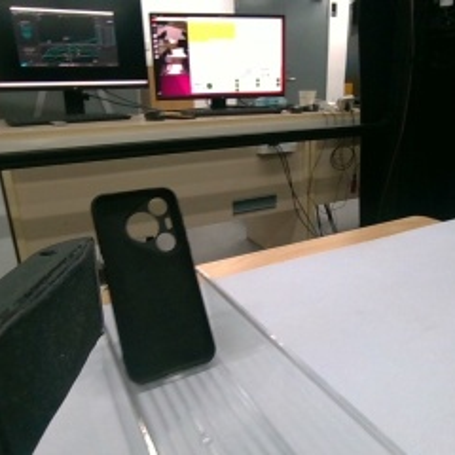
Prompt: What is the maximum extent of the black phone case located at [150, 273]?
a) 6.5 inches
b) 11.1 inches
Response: a

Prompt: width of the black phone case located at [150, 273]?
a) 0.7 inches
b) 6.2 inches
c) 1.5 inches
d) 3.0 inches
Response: d

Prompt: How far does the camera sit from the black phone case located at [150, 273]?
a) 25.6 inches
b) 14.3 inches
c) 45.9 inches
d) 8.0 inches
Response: b

